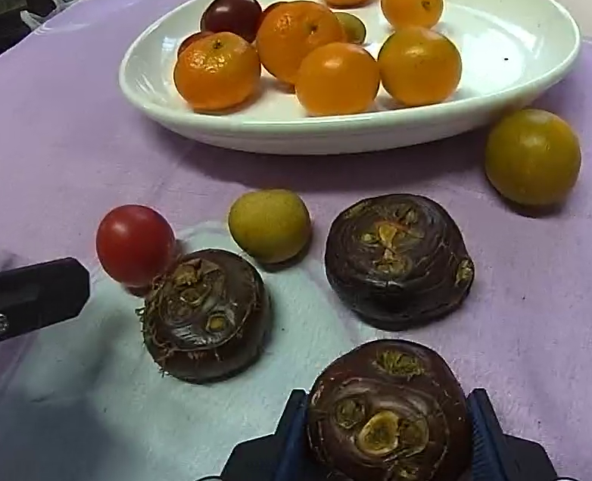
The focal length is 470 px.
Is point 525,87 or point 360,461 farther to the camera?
point 525,87

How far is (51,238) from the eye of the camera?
20.3cm

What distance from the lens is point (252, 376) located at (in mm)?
138

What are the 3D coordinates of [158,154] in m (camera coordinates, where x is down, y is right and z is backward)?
(-0.043, -0.070, -0.226)

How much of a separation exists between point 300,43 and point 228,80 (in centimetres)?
3.8

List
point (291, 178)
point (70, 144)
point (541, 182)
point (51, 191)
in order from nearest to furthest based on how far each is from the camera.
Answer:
point (541, 182) → point (291, 178) → point (51, 191) → point (70, 144)

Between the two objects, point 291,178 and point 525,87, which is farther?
point 291,178

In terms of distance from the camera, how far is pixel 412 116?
0.151m

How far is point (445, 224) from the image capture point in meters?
0.134

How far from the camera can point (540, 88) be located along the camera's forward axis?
0.159 meters

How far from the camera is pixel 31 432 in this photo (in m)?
0.137

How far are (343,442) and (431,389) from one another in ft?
0.081

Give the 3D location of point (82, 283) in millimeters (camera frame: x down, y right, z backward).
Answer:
(12, -68, -136)

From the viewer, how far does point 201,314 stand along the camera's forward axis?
134 mm

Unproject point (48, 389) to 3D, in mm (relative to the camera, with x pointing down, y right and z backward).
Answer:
(51, -94, -148)

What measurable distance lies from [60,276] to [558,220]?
0.567ft

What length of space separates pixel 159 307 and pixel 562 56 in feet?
0.661

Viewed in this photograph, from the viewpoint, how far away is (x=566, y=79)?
0.221 m

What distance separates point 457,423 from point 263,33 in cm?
19.6

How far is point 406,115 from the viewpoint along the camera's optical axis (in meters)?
0.151

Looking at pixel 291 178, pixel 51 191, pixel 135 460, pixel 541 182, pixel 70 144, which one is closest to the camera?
pixel 135 460

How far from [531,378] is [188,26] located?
29.5 cm

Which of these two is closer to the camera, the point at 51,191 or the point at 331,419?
the point at 331,419
